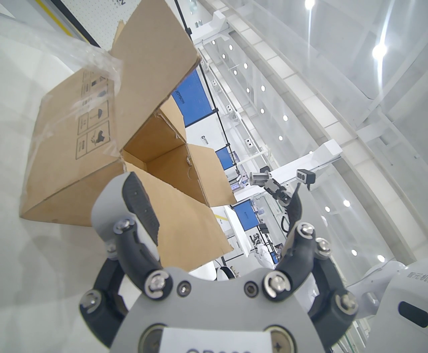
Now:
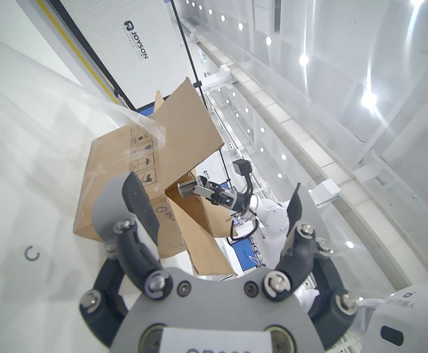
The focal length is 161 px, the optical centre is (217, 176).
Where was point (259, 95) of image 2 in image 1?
[259, 47]
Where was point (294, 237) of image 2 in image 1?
on the gripper
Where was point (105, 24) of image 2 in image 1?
out of view
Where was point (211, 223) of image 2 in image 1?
[206, 192]
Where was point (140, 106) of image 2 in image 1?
hidden
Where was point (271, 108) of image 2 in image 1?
[272, 61]
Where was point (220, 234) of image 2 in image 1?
[218, 203]
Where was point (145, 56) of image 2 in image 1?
[122, 3]
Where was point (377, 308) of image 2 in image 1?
[392, 280]
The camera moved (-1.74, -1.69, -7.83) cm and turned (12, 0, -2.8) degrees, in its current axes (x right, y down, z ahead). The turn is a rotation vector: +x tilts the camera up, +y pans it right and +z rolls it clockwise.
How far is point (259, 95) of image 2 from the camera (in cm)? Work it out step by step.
In image 1: (259, 47)
Lens distortion: too large to triangulate
Depth ~ 598.4 cm
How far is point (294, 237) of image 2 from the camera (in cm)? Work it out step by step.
In image 1: it moves with the camera, so can't triangulate
Depth ~ 7.9 cm
